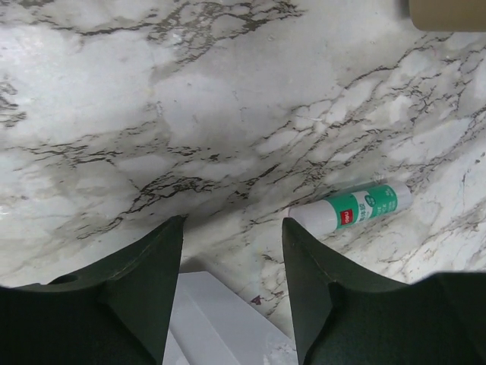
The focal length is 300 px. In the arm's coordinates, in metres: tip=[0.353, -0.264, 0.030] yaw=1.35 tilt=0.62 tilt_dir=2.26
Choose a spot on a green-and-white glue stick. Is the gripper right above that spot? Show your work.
Green-and-white glue stick: at (332, 213)
Where the gripper would land: (222, 211)
Error right in the picture: about 0.061 m
Error up in the picture: about -0.006 m
Picture right, in the arm's axes = (cos(yaw), sin(yaw)) = (cos(1.35), sin(1.35)) = (0.219, 0.976)
Picture up, in the arm's axes = (-sin(yaw), cos(yaw)) = (-0.976, 0.219)
Move = error right * picture right + error up * picture up = 0.061 * (0.219, 0.976) + (-0.006) * (-0.976, 0.219) = (0.019, 0.058) m
Goal = tip + move = (0.353, -0.264) + (0.019, 0.058) = (0.372, -0.206) m
Distance to move = sqrt(0.019^2 + 0.058^2) = 0.061 m
Lined up (within 0.02 m)? 0.061 >= 0.02, so no
